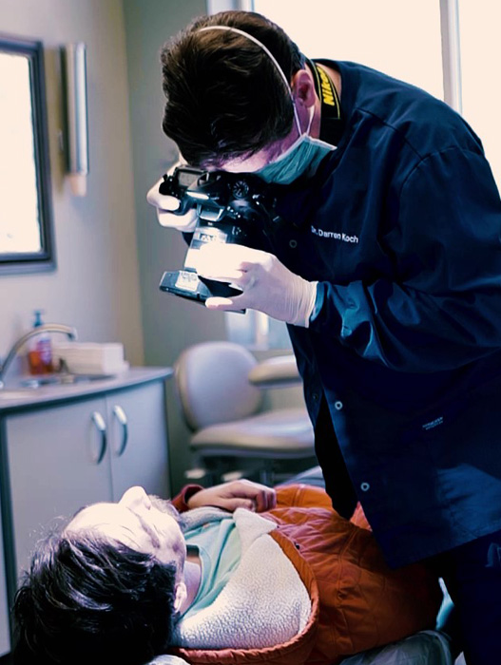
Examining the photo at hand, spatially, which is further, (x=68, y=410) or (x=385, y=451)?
(x=68, y=410)

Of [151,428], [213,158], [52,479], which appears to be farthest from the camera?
[151,428]

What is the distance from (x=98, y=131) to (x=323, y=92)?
7.99 ft

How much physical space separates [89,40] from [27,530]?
6.24ft

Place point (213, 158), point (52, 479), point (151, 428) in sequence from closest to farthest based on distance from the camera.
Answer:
point (213, 158), point (52, 479), point (151, 428)

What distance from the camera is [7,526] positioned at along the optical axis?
2653 millimetres

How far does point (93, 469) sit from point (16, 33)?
148cm

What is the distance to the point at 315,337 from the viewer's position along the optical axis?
61.0 inches

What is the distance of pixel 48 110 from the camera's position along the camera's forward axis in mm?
3442

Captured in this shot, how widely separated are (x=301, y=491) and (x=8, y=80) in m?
1.88

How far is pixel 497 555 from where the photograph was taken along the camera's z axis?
1452 millimetres

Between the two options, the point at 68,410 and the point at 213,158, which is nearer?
the point at 213,158

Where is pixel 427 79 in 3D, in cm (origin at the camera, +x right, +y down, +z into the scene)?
(64, -92, 356)

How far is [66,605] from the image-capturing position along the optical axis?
1422mm

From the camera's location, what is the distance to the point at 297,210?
1538 millimetres

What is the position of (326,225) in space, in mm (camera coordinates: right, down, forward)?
(115, -162, 1497)

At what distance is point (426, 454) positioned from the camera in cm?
148

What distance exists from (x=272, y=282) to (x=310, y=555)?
53cm

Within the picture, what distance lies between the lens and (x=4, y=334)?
3237mm

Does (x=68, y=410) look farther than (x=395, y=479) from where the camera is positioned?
Yes

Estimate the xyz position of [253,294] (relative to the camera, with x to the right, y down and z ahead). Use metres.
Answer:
(0.00, -0.06, 1.46)

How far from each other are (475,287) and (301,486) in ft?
2.96

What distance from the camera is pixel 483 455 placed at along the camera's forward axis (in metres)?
1.47
